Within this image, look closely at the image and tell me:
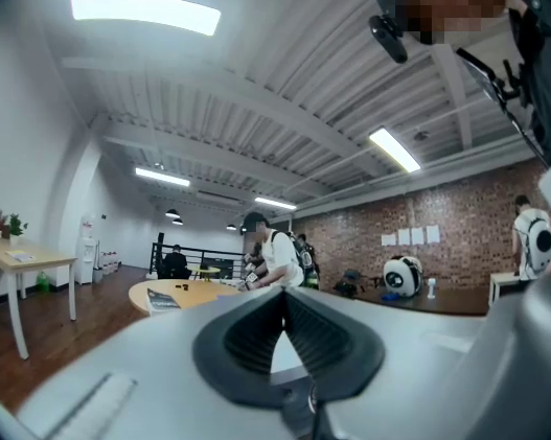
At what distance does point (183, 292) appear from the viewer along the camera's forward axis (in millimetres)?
1122

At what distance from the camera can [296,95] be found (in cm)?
150.0

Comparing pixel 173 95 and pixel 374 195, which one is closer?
pixel 173 95

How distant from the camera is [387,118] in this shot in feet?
5.154

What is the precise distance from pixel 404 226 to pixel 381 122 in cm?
187.0

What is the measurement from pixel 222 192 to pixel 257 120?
8.915ft

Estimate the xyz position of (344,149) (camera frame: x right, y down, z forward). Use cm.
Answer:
(97.4, -98.4, 199.3)

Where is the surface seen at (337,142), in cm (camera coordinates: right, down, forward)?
(84.0, -105.0, 191.9)

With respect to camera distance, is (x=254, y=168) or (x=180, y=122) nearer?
(x=180, y=122)

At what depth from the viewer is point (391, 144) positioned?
1334 mm

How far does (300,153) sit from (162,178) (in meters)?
2.701

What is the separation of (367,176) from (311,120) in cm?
212.7

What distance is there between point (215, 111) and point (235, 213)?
3.666 m

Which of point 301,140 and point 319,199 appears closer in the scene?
point 301,140

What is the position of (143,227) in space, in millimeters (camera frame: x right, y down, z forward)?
(-3889, 262, 3912)

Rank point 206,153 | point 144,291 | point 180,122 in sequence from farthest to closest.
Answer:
point 206,153 > point 180,122 > point 144,291

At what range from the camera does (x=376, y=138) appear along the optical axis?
1.298 meters

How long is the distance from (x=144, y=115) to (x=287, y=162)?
260.4 cm

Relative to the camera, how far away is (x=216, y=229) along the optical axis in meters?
4.790

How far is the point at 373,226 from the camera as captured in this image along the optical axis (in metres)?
2.963

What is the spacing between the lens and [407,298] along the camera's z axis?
1070 mm

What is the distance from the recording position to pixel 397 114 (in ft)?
4.768

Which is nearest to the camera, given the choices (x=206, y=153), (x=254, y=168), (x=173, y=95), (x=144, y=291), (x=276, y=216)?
(x=144, y=291)
